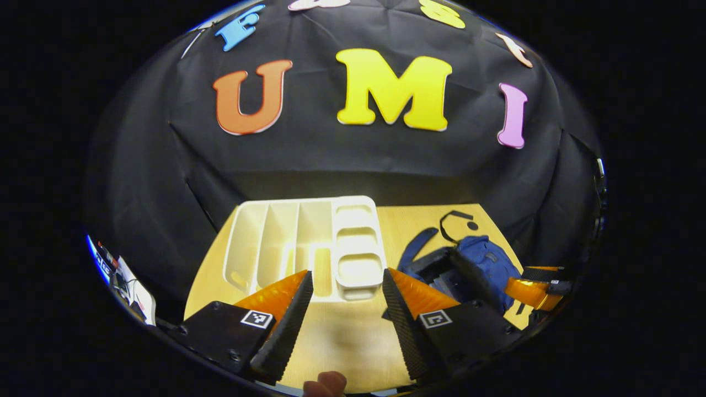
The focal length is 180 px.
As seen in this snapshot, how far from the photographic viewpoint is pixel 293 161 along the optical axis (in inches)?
22.49

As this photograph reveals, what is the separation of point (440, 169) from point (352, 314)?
0.58 meters

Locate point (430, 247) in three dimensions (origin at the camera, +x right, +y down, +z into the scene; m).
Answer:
(0.247, 0.167, 0.494)

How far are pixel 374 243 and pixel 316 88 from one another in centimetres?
49.8

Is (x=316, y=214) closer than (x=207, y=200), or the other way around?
(x=316, y=214)

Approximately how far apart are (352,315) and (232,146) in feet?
2.43

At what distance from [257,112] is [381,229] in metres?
0.62

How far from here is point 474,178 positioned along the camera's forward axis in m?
0.56

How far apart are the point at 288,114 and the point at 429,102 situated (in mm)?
430

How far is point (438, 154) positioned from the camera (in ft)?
1.69

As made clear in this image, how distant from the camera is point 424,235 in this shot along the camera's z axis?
20.37 inches

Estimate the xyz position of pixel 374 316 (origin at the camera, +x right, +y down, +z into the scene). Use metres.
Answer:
(0.052, 0.312, 0.328)

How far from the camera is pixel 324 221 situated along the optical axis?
1.604 feet

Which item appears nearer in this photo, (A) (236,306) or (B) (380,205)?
(A) (236,306)

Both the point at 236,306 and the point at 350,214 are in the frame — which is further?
the point at 350,214

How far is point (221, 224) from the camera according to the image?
73.2 centimetres

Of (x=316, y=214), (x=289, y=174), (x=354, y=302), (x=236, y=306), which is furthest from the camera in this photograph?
(x=289, y=174)

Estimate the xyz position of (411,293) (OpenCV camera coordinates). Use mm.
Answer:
(41, 74, 101)

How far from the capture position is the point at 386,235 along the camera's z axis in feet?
1.83

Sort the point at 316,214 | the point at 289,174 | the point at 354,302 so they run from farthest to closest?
the point at 289,174 → the point at 316,214 → the point at 354,302

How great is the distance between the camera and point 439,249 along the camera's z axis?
418 mm

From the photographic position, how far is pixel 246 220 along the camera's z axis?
0.42m

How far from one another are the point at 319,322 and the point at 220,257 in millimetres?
403
